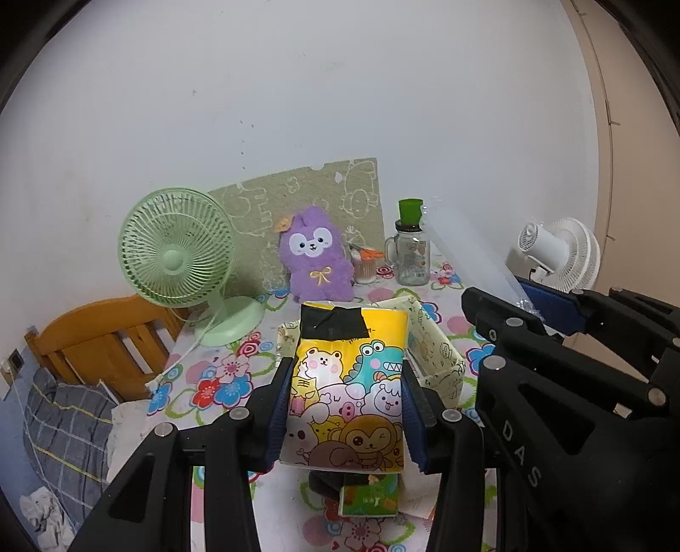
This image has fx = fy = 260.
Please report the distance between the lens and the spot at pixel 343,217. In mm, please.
610 mm
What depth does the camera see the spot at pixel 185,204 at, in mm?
333 mm
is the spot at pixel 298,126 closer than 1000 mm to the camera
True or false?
true
